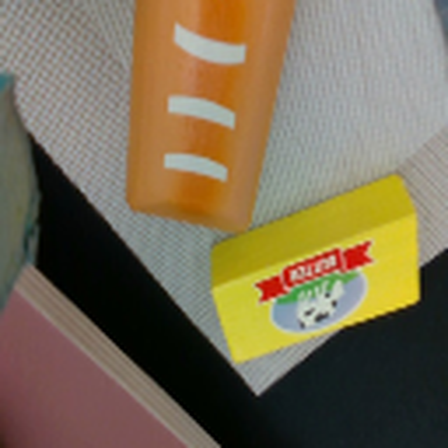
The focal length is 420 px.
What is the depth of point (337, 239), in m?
0.17
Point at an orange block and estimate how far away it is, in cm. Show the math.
Pixel: (201, 96)
Endpoints: (130, 108), (269, 116)
Size in pixels = √((269 − 130)² + (116 − 108)²) = 139 px
Actual size ≈ 4.7 cm
Distance from the camera = focal length × actual size ÷ size in pixels = 420 × 4.7 ÷ 139 = 14.2 cm
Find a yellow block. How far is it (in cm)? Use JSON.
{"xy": [320, 267], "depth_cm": 17.6}
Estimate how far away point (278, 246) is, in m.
0.18
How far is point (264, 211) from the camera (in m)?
0.18
